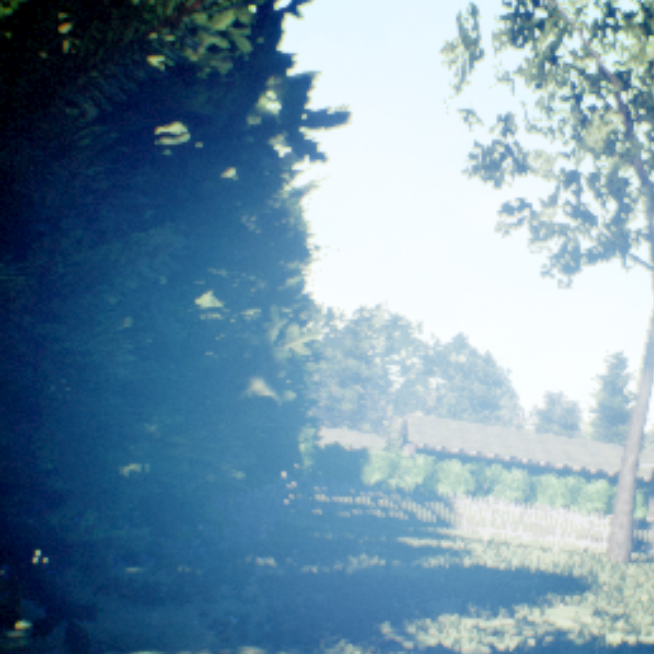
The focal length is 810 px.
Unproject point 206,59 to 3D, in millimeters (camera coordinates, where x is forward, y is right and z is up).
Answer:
(8883, -1114, 2688)

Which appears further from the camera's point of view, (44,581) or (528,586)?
(528,586)

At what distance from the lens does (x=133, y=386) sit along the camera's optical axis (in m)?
9.29

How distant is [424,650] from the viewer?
9576mm

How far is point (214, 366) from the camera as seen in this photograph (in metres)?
9.38

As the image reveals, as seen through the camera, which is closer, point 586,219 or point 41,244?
point 41,244

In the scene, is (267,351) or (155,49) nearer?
(155,49)

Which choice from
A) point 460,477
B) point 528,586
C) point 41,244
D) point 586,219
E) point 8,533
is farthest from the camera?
point 460,477

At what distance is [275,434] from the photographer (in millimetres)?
24237

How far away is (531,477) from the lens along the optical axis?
5270 centimetres

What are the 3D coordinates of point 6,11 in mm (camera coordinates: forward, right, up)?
(8143, -2685, 2750)

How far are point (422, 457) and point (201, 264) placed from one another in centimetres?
5063

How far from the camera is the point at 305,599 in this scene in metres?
11.9

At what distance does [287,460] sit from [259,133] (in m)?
21.4

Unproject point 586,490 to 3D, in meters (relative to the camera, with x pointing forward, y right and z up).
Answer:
(51.26, 17.28, -10.99)

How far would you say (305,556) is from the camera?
637 inches

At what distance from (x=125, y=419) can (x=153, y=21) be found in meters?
0.56

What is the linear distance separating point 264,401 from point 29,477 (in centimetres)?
628

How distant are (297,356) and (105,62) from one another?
38.9m

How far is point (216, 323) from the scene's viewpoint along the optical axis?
917 cm

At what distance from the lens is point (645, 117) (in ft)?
88.6

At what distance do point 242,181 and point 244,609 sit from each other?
9.02 meters

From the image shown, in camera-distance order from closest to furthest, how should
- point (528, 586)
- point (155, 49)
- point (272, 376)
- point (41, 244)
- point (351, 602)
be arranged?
point (155, 49) < point (41, 244) < point (272, 376) < point (351, 602) < point (528, 586)
